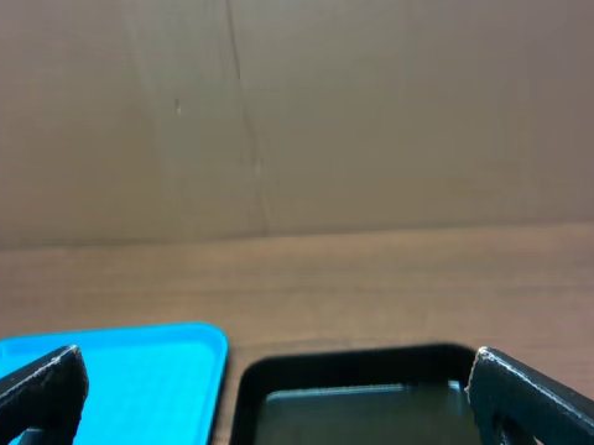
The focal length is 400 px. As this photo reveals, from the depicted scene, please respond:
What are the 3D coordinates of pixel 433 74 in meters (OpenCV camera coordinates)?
(0.178, -0.193, 0.531)

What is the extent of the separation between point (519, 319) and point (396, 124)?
0.294m

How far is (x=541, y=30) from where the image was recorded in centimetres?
49.4

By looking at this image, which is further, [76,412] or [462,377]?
[462,377]

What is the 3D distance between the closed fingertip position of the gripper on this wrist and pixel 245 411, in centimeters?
23.8

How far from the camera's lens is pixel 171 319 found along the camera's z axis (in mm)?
473

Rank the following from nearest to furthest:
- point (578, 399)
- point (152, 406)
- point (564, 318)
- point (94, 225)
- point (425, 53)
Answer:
1. point (578, 399)
2. point (152, 406)
3. point (564, 318)
4. point (425, 53)
5. point (94, 225)

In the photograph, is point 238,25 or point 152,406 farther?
point 238,25

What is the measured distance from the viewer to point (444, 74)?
20.84 inches

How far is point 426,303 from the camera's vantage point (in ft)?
1.459

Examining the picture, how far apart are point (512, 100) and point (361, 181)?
22.0 cm

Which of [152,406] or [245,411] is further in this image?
[152,406]

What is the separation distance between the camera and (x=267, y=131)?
59.2 centimetres

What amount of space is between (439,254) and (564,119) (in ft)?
0.778

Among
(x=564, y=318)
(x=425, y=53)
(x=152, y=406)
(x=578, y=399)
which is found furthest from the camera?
(x=425, y=53)

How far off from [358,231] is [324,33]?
29.2 centimetres

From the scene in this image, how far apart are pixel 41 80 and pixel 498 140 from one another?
2.238 ft

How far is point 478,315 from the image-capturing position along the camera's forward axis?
1.361ft

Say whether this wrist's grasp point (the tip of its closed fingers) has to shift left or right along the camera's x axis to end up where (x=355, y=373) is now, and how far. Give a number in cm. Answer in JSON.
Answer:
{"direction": "right", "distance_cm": 5.3}

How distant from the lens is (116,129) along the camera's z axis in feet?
2.034

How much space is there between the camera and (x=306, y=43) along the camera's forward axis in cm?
53.4

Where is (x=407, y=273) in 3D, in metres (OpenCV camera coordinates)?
(0.137, 0.064, 0.506)

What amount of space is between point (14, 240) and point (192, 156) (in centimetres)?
43.6

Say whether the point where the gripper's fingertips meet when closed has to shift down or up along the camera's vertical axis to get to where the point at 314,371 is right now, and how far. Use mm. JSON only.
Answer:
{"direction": "down", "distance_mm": 88}

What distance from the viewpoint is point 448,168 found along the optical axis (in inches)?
22.89

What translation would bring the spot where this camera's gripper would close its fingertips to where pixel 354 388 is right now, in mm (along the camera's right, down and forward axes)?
(52, 103, 239)

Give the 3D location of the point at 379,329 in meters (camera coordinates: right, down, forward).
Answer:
(0.083, 0.109, 0.413)
